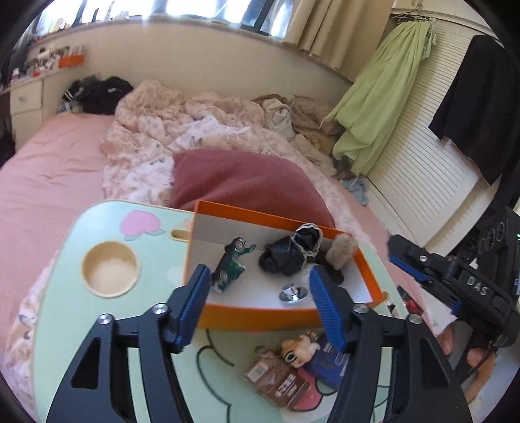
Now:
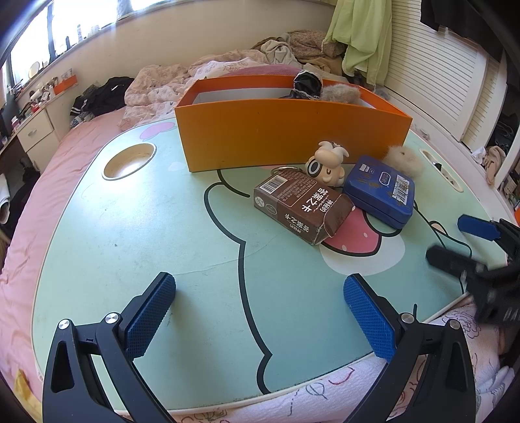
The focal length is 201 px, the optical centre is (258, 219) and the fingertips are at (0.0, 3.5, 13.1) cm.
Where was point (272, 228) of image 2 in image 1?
[252, 397]
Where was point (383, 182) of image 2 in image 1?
[337, 362]
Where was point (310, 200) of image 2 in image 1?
[281, 386]
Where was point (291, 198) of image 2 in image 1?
[269, 386]
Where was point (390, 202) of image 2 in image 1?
[336, 380]
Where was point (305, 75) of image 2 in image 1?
[308, 230]
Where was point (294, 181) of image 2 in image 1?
[273, 369]
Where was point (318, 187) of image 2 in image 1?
[289, 374]
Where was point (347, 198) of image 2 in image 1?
[307, 382]
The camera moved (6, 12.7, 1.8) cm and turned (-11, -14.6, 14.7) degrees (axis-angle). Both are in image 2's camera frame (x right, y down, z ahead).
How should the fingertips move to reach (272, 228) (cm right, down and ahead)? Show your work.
In image 1: (252, 397)
Lens distortion: too large to triangulate
Depth by eye ≈ 14.1 cm
Right of the camera = (x − centre x) × depth / focal length = (272 − 258) × 14.1 / 201 = 1.0 cm
Down from the camera = (y − centre y) × depth / focal length = (228 − 219) × 14.1 / 201 = 0.6 cm
Offset = (right, down, depth) − fingertips = (1.0, 0.6, 14.1) − (0.0, 3.5, 13.1) = (1.0, -2.9, 1.0) cm
Between the fingers? no
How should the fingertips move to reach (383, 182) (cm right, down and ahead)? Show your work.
In image 1: (337, 362)
Lens distortion: too large to triangulate
Depth by eye ≈ 14.6 cm
Right of the camera ≈ 10.7 cm
Down from the camera ≈ -3.1 cm
Offset = (right, down, depth) − fingertips = (10.7, -3.1, 14.6) − (0.0, 3.5, 13.1) = (10.7, -6.6, 1.5) cm
Between the fingers? no
